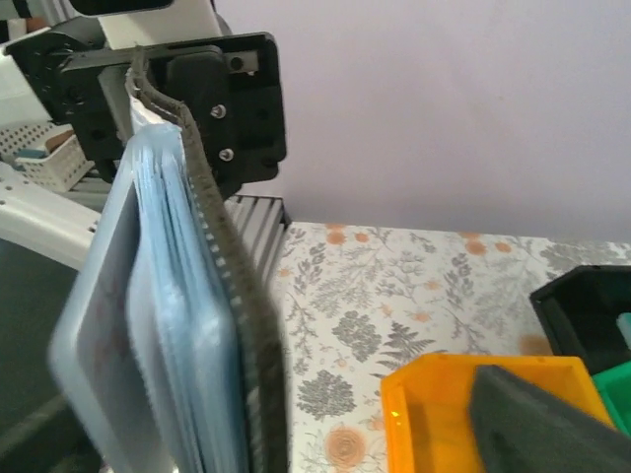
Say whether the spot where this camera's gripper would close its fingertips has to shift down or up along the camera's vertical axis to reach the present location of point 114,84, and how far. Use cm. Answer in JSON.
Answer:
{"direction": "up", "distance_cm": 9.6}

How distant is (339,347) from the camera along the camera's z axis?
1.673 ft

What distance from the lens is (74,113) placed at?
0.186 meters

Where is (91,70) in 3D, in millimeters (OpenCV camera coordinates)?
(-95, -70, 173)

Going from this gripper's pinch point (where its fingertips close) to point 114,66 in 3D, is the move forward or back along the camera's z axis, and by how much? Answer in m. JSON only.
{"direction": "forward", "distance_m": 0.074}

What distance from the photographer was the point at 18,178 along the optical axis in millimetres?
396

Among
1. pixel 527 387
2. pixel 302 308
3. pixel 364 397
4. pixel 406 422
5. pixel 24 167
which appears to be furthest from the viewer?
pixel 24 167

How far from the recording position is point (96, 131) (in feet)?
0.639

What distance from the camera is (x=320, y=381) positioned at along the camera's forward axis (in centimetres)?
47.6

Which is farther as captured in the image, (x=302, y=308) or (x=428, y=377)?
(x=302, y=308)

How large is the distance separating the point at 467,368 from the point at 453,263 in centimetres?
23.0

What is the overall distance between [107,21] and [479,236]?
23.18 inches

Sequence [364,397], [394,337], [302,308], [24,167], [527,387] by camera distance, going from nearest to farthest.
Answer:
[527,387] → [364,397] → [394,337] → [302,308] → [24,167]

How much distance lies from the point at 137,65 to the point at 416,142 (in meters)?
0.525

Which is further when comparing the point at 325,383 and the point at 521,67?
the point at 521,67

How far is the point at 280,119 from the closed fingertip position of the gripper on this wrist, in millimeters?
148

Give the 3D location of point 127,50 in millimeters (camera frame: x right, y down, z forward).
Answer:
(-83, -82, 181)

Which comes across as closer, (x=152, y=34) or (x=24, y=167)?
(x=152, y=34)

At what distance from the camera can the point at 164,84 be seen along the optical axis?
0.170 m

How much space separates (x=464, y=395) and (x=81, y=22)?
0.453 meters

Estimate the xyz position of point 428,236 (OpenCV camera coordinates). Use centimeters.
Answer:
(17.0, -0.1, 65.6)

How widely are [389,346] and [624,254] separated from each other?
0.372 metres

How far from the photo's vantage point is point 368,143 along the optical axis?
25.17 inches

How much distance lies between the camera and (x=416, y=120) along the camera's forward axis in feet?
1.985

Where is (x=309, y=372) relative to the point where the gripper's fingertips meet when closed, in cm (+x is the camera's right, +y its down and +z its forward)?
(-0.3, 12.2, 38.9)

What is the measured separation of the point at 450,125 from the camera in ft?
1.975

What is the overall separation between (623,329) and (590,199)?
21.5 centimetres
